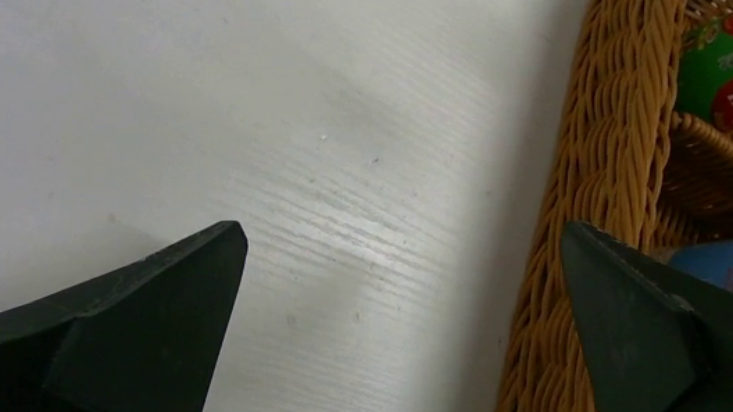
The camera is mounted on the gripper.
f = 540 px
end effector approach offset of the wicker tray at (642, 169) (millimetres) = 44
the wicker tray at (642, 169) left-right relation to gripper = right
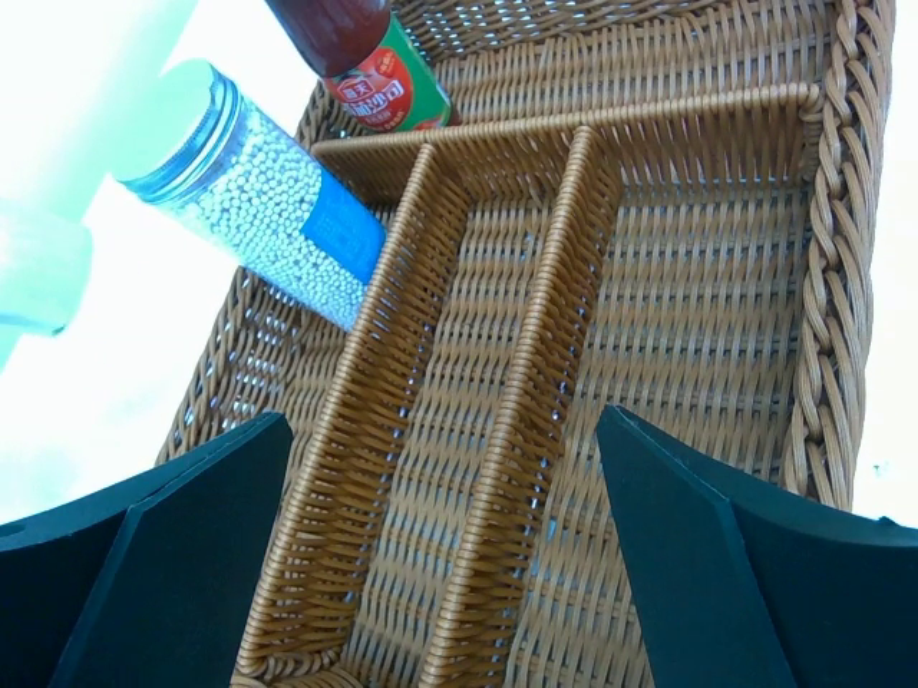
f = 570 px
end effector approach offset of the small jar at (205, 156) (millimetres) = 103
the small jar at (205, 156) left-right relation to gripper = left
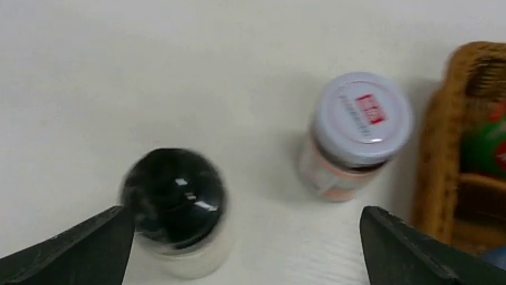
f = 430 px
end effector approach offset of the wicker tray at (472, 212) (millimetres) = 105
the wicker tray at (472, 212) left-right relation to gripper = right
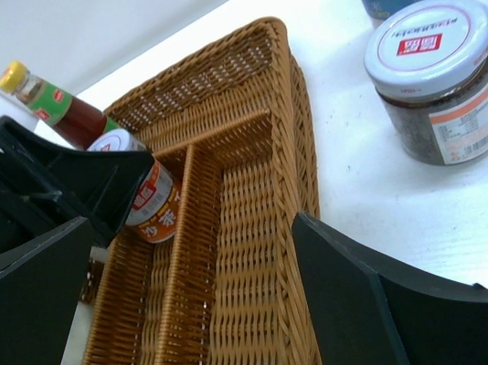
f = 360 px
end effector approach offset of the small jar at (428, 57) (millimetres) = 87
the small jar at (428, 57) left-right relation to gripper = right
